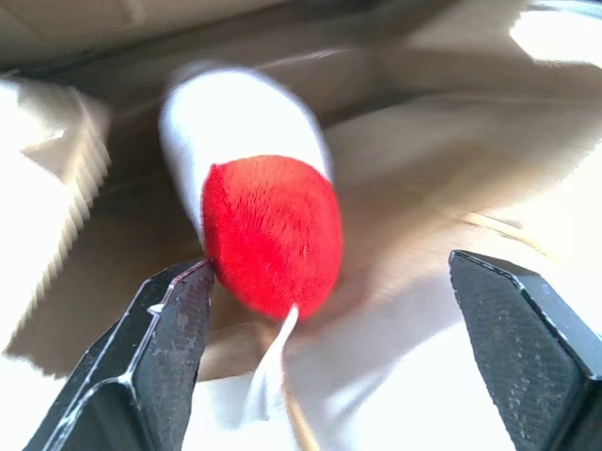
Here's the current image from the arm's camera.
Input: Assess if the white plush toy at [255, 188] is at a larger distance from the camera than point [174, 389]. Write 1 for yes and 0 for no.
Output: 1
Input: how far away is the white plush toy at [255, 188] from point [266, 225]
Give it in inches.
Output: 0.4 in
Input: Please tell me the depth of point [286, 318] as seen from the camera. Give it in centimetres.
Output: 9.5 cm
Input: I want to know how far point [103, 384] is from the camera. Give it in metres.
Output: 0.056 m
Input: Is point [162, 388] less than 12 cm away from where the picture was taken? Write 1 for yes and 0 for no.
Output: 1
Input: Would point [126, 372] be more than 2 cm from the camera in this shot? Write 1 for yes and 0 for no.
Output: 1
